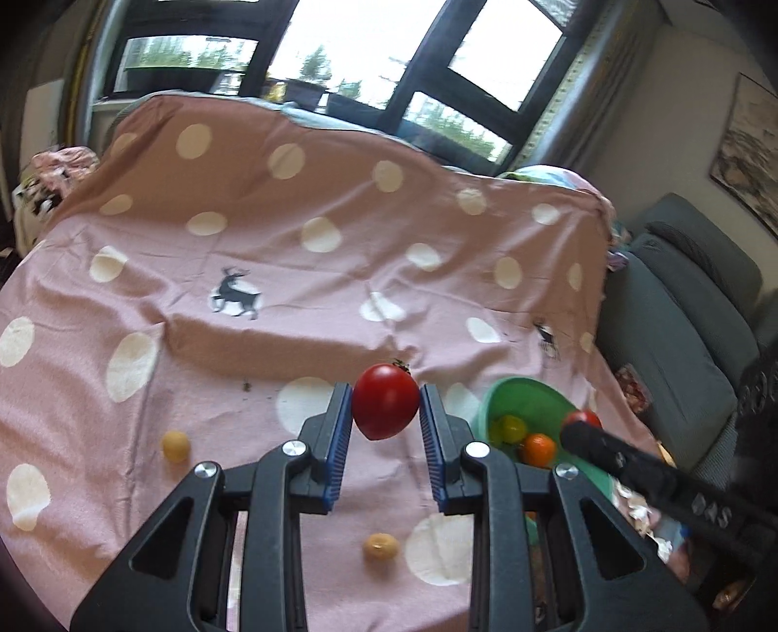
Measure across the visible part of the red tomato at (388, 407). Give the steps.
Physical size ≈ 2.9 cm
Opposite edges: (366, 369), (402, 431)
Apparent size = √((402 - 366)² + (431 - 369)²) = 72 px
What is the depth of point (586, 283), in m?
0.622
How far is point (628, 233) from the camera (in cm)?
87.9
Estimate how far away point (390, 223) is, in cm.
53.7
